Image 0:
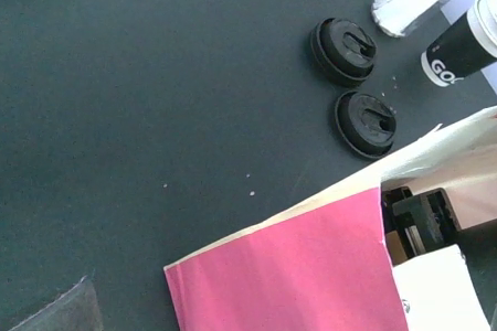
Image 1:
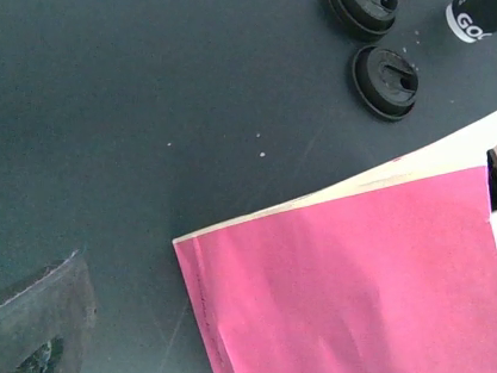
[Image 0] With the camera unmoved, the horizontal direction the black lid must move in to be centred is left.
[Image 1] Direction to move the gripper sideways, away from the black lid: left.
